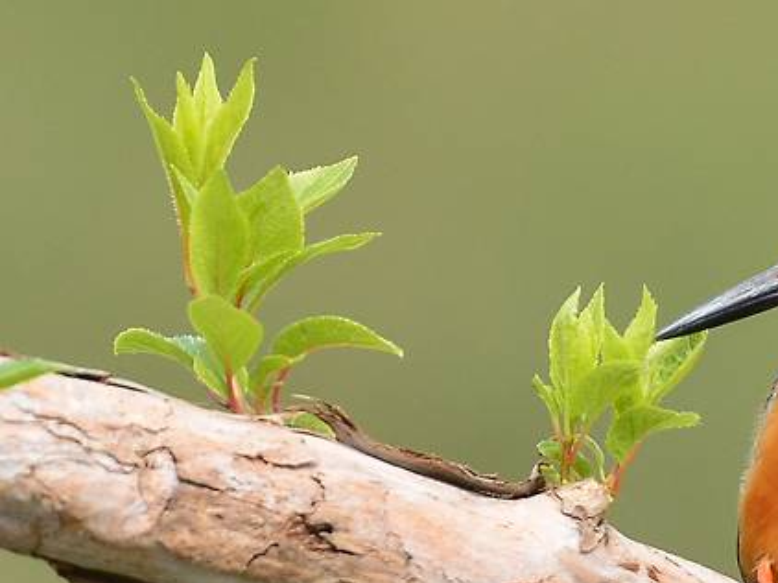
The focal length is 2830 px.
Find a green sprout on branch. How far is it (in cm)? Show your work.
Pixel: (240, 251)
Edge pixels: (207, 56), (270, 410)
Span in the image = √((270 - 207)² + (410 - 56)²) = 360 px
Real span ≈ 7.4 cm
Distance = focal length · real span / span in the image = 2830 · 7.4 / 360 = 58.2 cm
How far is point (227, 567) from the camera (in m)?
0.55
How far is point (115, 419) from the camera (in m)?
0.55
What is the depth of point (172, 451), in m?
0.55
